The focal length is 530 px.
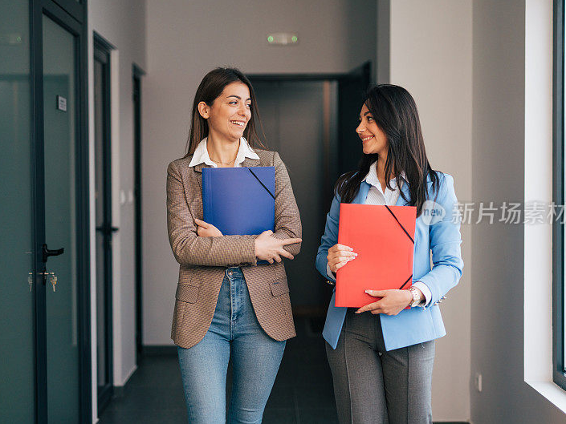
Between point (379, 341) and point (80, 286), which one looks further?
point (80, 286)

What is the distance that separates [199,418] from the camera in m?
1.59

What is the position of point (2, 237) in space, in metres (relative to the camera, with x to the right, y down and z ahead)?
(-1.02, 0.09, 1.92)

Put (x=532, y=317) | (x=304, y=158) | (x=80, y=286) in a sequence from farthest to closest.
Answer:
1. (x=304, y=158)
2. (x=80, y=286)
3. (x=532, y=317)

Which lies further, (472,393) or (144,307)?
(144,307)

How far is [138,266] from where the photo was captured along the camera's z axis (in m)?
4.38

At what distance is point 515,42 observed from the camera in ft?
7.57

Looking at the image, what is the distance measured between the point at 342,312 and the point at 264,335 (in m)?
0.25

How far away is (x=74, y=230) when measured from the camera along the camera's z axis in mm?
2731

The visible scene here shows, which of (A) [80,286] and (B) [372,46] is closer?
(A) [80,286]

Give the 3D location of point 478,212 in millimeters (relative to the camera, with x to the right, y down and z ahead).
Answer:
(1013, 0, 2761)

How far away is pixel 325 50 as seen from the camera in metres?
4.47

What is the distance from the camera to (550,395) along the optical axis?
2.06 metres

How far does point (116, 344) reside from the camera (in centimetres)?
353

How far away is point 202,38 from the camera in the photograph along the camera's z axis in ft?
14.5

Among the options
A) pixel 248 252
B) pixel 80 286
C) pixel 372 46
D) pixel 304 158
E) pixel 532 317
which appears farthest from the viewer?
pixel 304 158

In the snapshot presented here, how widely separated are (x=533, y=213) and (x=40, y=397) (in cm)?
223

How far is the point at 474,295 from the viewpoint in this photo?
2.83 metres

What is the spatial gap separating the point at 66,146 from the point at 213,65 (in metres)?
2.09

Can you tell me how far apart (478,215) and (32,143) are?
2.15 metres

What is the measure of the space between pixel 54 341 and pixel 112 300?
3.43ft

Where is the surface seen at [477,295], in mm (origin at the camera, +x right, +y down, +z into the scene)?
(1018, 438, 2786)

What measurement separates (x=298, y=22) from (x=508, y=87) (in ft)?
8.13
